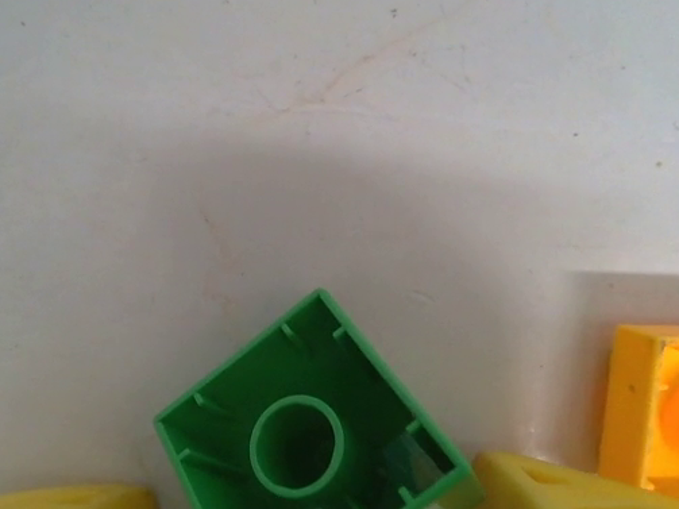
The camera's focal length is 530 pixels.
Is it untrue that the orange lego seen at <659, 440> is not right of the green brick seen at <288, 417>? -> Yes.
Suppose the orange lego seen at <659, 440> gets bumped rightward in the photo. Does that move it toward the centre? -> No.
